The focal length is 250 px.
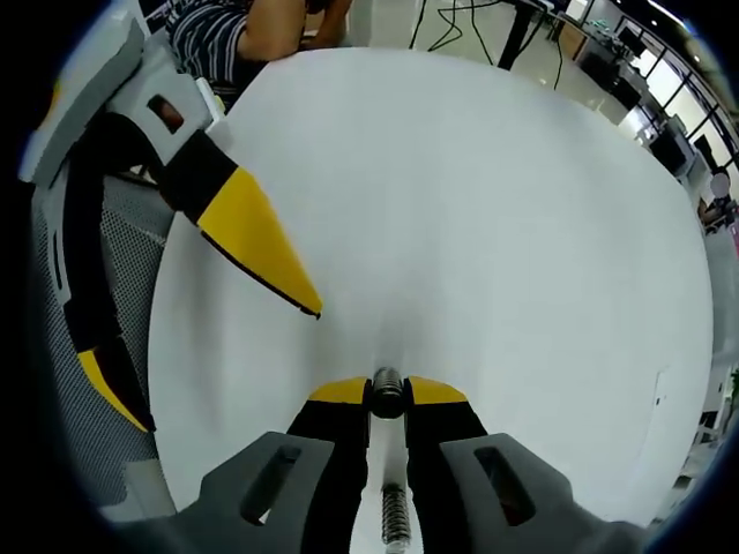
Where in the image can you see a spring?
[393, 515]

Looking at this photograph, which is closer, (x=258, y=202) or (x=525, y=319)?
(x=258, y=202)

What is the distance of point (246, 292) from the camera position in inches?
6.03

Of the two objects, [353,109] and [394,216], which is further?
[353,109]

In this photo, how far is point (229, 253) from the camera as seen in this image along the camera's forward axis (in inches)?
2.61

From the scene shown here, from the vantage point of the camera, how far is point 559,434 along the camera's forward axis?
0.123m

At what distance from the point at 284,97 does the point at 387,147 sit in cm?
15.1

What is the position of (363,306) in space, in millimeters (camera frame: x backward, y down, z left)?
(-152, 20, 10)

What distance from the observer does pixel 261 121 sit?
0.655 feet

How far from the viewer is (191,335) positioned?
0.143m

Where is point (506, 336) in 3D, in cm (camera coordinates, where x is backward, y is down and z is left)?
(-14.7, 4.3, -8.7)

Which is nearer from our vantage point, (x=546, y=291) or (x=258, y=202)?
(x=258, y=202)

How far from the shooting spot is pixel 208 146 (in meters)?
0.060

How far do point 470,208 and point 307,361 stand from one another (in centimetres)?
15.7

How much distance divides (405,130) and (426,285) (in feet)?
0.461

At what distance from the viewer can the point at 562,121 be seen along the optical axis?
0.706 ft

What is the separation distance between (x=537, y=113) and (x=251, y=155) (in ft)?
1.108

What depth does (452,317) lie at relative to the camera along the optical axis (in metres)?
0.150
